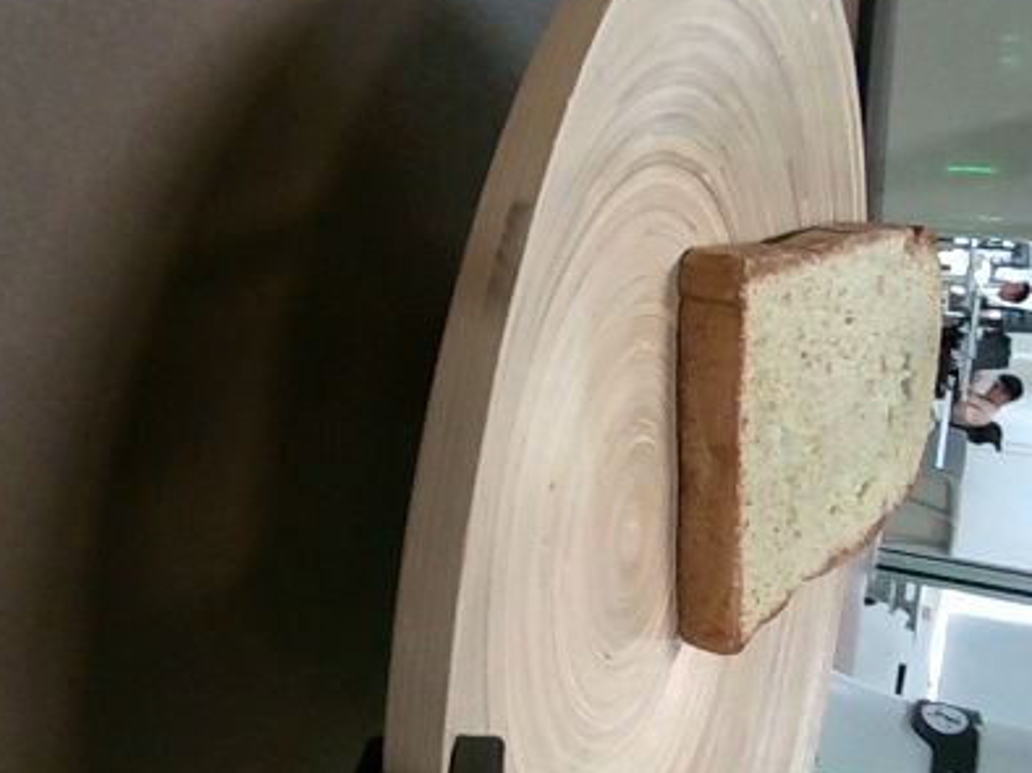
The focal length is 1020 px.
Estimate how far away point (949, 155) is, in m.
0.709
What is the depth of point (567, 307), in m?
0.195
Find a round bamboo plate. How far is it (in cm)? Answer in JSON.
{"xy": [687, 106], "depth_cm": 22.6}
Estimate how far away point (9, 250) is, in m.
0.120
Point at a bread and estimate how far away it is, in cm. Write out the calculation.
Position in the image: (810, 328)
Opposite edges: (806, 578), (809, 232)
Span in the image = √((809 − 806)² + (578 − 232)²) = 346 px
Real span ≈ 10.6 cm
Distance from the camera = focal length × real span / span in the image = 1020 × 10.6 / 346 = 31.2 cm
